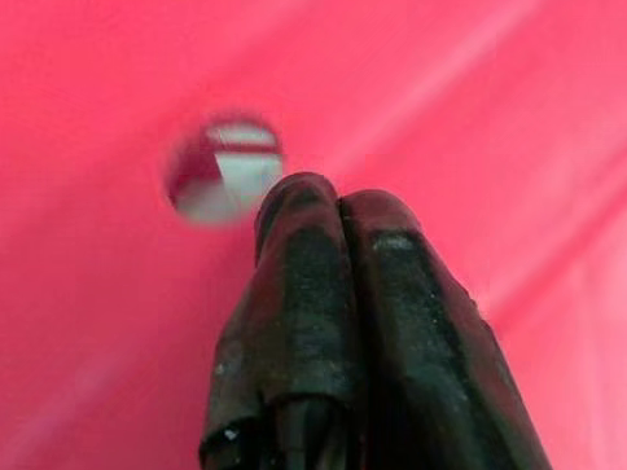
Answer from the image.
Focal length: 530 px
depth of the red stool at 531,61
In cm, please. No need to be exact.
13 cm
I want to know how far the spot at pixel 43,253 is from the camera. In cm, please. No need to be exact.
11 cm
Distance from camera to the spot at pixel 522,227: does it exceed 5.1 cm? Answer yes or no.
yes
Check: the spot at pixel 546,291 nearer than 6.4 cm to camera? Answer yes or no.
no
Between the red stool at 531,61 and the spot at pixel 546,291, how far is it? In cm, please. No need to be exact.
6 cm
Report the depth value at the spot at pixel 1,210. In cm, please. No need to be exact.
11 cm
